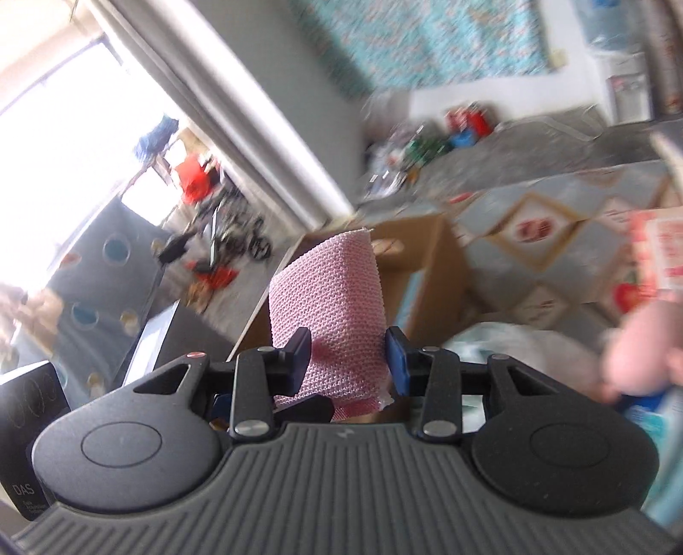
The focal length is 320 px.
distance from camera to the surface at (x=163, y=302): 221 cm
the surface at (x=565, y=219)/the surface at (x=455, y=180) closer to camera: The surface at (x=565, y=219)
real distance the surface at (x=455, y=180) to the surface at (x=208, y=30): 144 cm
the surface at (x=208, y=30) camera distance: 112 cm
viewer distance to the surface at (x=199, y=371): 8 cm
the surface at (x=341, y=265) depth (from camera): 14 cm
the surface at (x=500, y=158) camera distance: 141 cm
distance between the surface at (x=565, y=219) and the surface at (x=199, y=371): 54 cm
